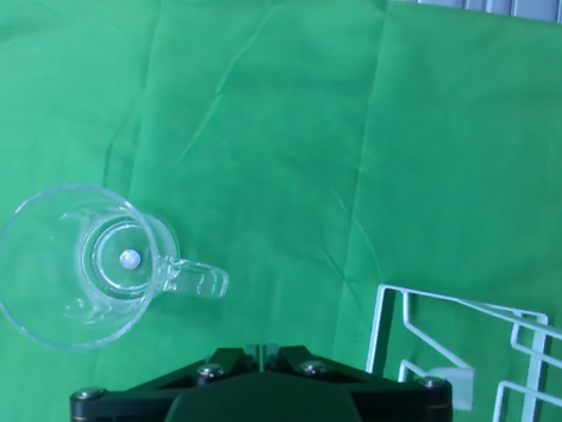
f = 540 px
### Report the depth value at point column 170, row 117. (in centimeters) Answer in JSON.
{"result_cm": 42.5}

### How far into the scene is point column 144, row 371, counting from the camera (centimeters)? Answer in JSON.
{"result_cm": 41.6}

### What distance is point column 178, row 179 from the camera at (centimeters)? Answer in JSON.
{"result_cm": 42.3}

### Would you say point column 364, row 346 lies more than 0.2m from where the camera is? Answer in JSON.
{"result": true}

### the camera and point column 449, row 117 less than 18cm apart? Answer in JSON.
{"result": false}

